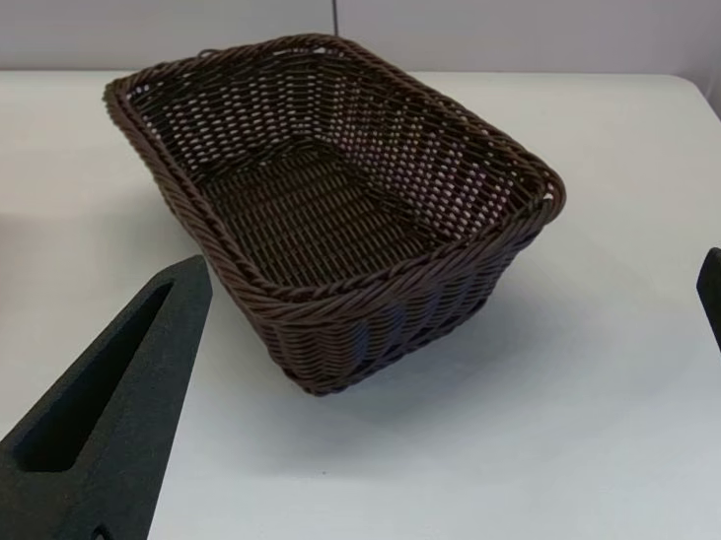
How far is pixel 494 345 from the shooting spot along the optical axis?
15.70 inches

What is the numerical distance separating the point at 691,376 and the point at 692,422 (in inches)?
1.38

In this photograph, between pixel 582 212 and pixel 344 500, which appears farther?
pixel 582 212

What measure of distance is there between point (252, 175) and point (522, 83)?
337mm

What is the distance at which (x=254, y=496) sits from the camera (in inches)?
12.82

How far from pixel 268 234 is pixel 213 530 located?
0.224m

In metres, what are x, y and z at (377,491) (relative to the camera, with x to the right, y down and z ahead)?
(0.009, 0.114, 0.324)

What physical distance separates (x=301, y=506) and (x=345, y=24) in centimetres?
53.2

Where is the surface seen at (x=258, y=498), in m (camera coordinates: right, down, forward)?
(-0.052, 0.117, 0.325)

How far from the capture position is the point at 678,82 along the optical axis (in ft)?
2.247

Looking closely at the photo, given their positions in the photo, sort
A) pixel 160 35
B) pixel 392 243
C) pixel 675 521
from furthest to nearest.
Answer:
pixel 160 35, pixel 392 243, pixel 675 521

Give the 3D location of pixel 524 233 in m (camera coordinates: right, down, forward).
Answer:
(0.087, -0.020, 0.336)

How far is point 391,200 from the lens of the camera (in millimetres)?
494

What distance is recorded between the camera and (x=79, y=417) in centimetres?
8.9

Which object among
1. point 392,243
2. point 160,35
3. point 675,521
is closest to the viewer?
point 675,521

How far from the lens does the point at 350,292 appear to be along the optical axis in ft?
0.985

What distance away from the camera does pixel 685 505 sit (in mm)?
308

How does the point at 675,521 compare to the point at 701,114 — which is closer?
the point at 675,521

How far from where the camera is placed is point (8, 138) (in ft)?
2.127

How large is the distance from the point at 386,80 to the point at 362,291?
239 millimetres

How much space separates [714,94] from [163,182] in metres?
0.602

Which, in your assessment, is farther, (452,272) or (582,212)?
(582,212)

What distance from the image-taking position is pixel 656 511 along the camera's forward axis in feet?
1.004
